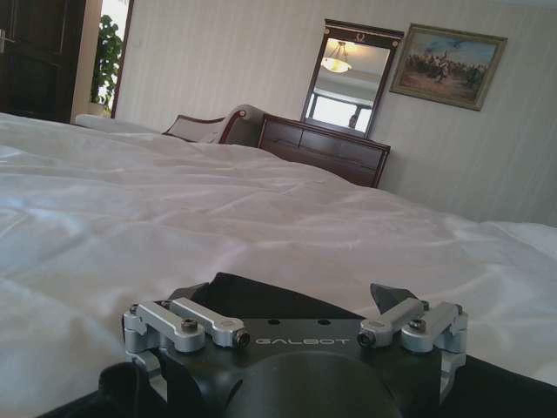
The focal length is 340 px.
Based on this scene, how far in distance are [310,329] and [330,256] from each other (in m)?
0.261

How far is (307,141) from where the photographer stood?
9.961 ft

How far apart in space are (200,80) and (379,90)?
1952 mm

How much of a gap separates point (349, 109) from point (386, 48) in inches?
24.73

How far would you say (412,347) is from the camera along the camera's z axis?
12.1 cm

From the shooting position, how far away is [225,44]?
3672mm

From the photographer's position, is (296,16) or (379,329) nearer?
(379,329)

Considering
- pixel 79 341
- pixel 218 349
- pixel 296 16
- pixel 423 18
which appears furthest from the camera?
pixel 296 16

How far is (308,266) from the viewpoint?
343mm

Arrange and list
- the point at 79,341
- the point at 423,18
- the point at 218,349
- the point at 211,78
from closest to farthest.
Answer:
1. the point at 218,349
2. the point at 79,341
3. the point at 423,18
4. the point at 211,78

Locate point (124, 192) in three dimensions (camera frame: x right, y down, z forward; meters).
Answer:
(-0.169, -0.022, 0.380)

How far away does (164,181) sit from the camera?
519 mm

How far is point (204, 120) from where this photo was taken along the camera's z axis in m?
3.813

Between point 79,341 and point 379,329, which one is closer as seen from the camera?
point 379,329

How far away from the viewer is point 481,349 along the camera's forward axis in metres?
0.283

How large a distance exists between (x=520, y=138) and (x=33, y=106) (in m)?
5.249

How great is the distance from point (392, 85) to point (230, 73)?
170.4 cm

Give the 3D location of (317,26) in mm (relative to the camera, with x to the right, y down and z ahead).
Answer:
(420, -1838, 3347)

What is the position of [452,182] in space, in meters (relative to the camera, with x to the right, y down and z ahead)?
(1.657, -0.278, 3.151)

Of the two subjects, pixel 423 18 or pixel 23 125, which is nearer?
pixel 23 125

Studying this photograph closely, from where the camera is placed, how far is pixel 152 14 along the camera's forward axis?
3.902 metres

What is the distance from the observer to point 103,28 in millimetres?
4539

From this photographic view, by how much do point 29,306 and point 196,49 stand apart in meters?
4.125
